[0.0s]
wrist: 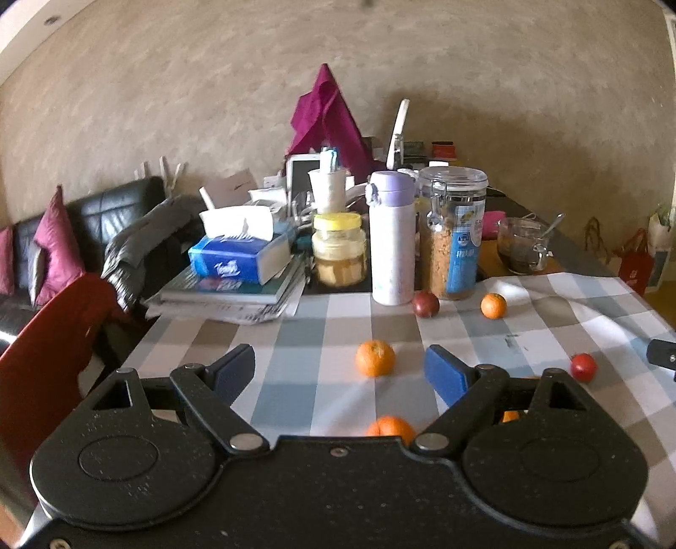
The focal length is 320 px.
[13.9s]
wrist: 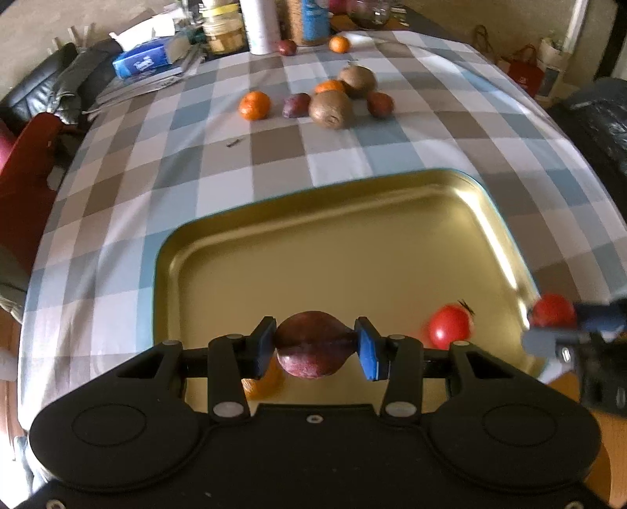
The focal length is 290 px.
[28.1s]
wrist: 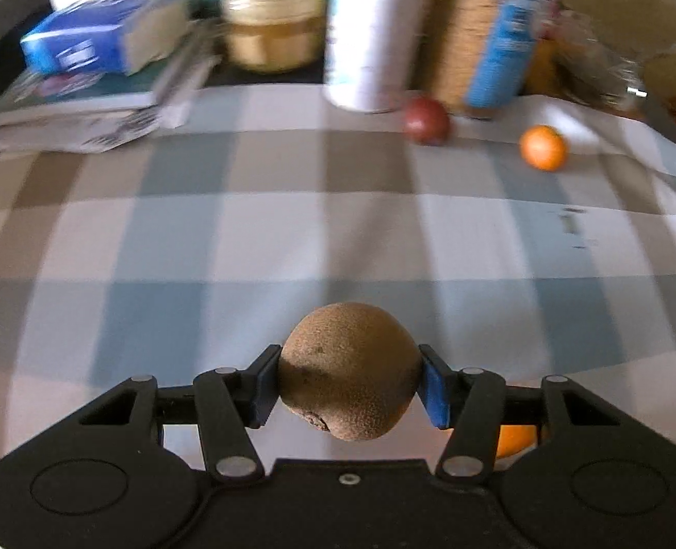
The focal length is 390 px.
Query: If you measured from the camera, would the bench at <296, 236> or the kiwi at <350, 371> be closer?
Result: kiwi
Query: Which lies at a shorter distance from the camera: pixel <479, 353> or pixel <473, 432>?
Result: pixel <473, 432>
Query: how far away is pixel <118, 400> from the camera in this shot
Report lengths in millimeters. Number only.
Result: 81
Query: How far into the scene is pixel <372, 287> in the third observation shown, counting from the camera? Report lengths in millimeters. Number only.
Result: 213
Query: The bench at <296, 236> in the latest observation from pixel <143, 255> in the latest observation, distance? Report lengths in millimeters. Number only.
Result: 95
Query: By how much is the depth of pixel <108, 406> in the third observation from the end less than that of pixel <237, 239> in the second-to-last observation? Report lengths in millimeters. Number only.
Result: 197
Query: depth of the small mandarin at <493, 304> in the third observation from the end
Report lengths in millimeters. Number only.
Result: 403
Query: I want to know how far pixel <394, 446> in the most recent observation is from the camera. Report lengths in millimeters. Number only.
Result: 171
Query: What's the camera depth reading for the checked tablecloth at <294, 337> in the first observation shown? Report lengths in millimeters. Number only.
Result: 416
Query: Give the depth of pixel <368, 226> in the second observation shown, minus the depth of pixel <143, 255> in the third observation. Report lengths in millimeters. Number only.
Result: 54
